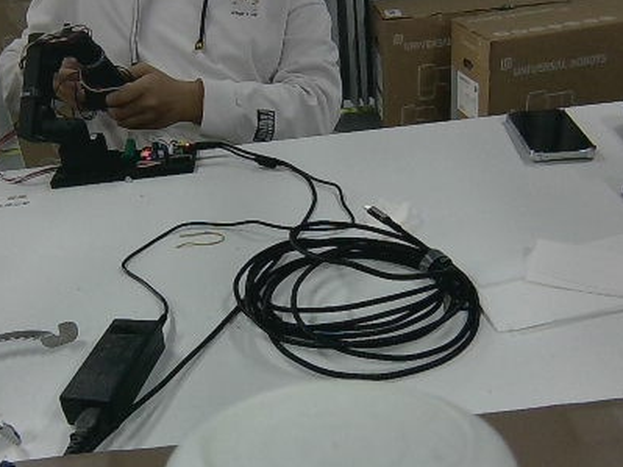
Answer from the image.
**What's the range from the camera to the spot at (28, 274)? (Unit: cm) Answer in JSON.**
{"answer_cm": 78.4}

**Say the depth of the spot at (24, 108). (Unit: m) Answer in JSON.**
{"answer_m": 0.993}

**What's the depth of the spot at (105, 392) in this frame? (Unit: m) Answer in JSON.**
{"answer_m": 0.549}

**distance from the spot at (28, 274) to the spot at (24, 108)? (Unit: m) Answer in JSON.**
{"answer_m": 0.312}

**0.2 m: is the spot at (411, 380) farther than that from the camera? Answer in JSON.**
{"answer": true}

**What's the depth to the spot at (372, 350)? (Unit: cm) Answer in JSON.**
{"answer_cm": 61.2}

